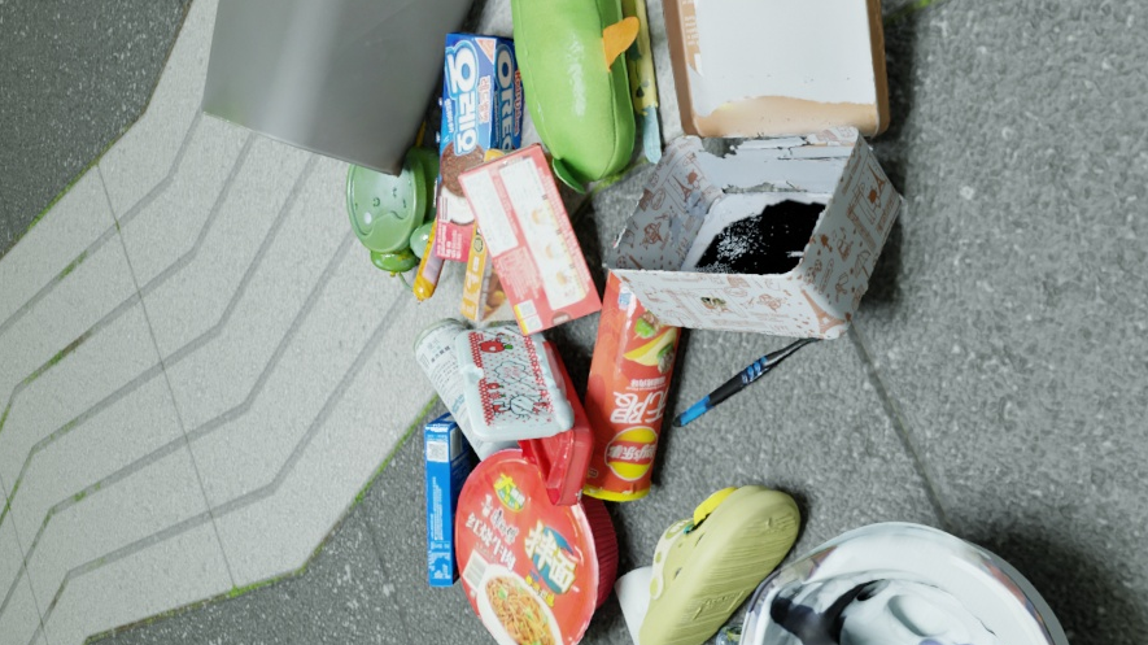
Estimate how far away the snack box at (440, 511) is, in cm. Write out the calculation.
Edges: (446, 414), (450, 586)
Physical size across the view ≈ 16.8 cm
Size in pixels = sqrt((450 - 446)^2 + (586 - 414)^2) = 172 px
Focal length ≈ 1190 px
Distance = focal length * physical size / size in pixels = 1190 * 16.8 / 172 = 116.2 cm
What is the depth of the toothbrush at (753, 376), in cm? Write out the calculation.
Edges: (674, 425), (805, 338)
Physical size across the view ≈ 12.5 cm
Size in pixels = sqrt((805 - 674)^2 + (425 - 338)^2) = 157 px
Distance = focal length * physical size / size in pixels = 1190 * 12.5 / 157 = 94.7 cm
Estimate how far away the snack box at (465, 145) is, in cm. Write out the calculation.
Edges: (478, 35), (466, 261)
Physical size across the view ≈ 20.9 cm
Size in pixels = sqrt((478 - 466)^2 + (261 - 35)^2) = 226 px
Distance = focal length * physical size / size in pixels = 1190 * 20.9 / 226 = 110.0 cm
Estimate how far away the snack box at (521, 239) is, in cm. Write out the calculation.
Edges: (499, 158), (561, 323)
Physical size across the view ≈ 15.2 cm
Size in pixels = sqrt((561 - 499)^2 + (323 - 158)^2) = 176 px
Distance = focal length * physical size / size in pixels = 1190 * 15.2 / 176 = 102.8 cm
